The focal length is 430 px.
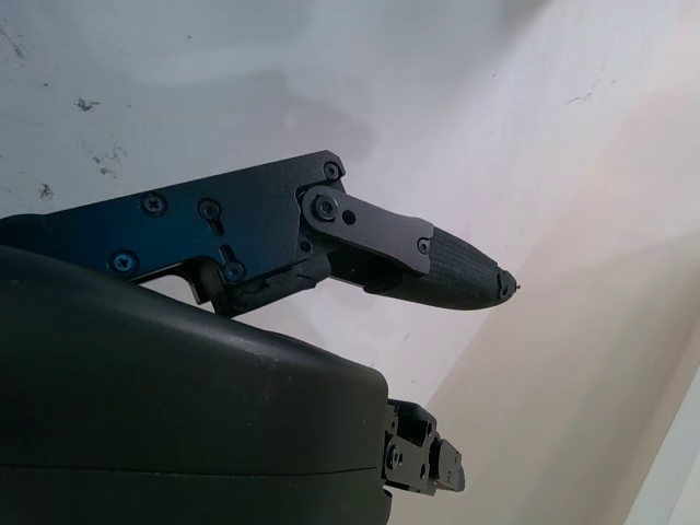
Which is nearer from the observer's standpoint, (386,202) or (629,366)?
(386,202)

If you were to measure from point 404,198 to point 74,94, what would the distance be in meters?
0.181

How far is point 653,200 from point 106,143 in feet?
2.317

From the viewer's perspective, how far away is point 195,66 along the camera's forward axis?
0.146 metres

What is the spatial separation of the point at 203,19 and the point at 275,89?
0.036 metres

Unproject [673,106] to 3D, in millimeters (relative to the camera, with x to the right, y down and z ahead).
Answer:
(448, -224, 607)

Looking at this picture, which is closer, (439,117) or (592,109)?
(439,117)

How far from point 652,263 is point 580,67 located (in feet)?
1.240

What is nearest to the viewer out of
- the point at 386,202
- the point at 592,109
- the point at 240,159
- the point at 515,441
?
the point at 240,159

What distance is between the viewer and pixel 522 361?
602mm

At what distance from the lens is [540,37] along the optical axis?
32.1 cm

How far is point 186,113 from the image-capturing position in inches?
5.86

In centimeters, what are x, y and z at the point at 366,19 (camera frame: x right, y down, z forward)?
(0.4, -11.2, 19.6)

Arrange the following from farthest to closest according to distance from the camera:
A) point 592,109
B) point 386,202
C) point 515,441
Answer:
1. point 515,441
2. point 592,109
3. point 386,202

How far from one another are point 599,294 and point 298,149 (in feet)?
1.913

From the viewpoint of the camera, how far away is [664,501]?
457mm

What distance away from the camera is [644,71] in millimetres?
533

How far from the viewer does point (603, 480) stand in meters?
0.577

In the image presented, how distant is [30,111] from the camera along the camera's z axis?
117 mm

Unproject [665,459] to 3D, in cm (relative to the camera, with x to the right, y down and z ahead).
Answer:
(34.2, 21.9, 47.5)

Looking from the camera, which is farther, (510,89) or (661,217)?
(661,217)

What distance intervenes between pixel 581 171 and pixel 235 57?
453mm

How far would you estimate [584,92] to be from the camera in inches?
16.41
